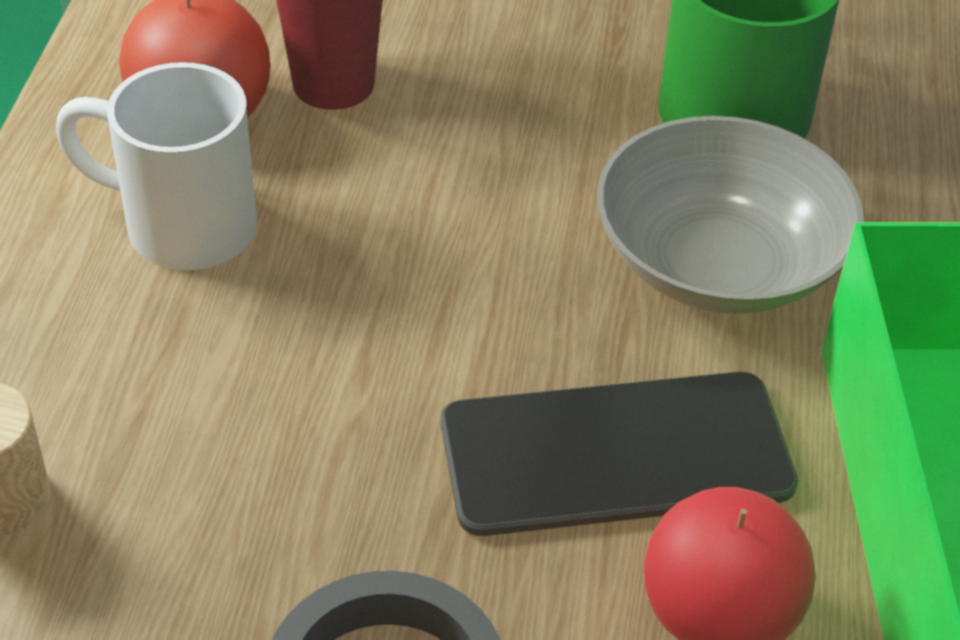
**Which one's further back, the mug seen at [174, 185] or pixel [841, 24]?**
Pixel [841, 24].

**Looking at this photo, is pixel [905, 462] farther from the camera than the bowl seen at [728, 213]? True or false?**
False.

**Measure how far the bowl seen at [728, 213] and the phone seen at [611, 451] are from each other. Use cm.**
18.1 cm.

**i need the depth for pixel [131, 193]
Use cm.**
84.0 cm.

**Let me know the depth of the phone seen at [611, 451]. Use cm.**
78.3 cm.

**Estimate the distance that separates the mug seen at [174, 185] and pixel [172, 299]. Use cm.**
6.3 cm.

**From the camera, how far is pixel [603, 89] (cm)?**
97.5 cm.

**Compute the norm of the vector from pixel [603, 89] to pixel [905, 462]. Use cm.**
35.5 cm.

